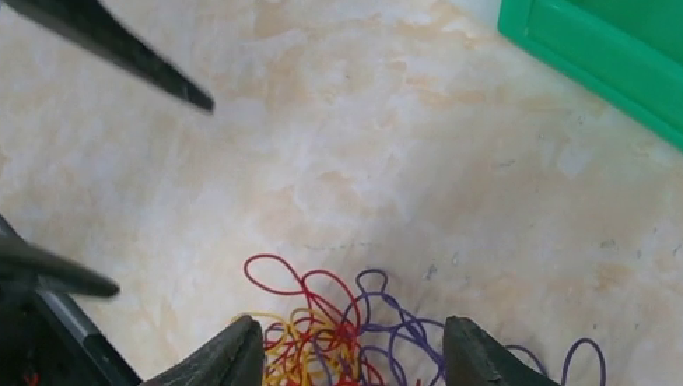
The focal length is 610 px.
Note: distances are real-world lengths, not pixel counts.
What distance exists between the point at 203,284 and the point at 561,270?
0.219m

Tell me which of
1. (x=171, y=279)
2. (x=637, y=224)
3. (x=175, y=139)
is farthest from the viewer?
(x=175, y=139)

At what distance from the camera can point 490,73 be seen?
12.06 inches

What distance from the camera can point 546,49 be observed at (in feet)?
0.841

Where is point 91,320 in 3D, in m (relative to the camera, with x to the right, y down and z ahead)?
(-0.177, 0.091, 0.432)

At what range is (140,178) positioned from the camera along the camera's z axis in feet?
1.422

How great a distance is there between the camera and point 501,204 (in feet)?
0.944

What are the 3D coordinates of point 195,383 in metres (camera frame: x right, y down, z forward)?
(-0.023, 0.030, 0.095)

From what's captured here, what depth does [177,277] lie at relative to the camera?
39.4 centimetres

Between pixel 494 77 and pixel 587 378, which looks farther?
pixel 494 77

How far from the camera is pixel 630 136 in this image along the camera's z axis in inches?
10.34

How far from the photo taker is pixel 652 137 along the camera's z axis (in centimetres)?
25.8

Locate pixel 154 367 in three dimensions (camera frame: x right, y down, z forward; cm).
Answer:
(-12.0, 11.3, 38.8)

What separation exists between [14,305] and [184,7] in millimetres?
254

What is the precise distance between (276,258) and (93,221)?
0.177 metres

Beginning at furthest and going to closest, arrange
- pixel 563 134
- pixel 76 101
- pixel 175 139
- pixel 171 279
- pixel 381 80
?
pixel 76 101
pixel 175 139
pixel 171 279
pixel 381 80
pixel 563 134

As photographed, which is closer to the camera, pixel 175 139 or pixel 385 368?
pixel 385 368

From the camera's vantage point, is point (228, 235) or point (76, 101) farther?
point (76, 101)

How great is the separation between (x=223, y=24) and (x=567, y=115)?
0.244 m

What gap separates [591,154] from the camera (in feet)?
0.886

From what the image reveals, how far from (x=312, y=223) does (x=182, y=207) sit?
107 millimetres

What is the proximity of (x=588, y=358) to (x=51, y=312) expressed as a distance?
374 mm

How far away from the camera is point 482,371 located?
10.2cm
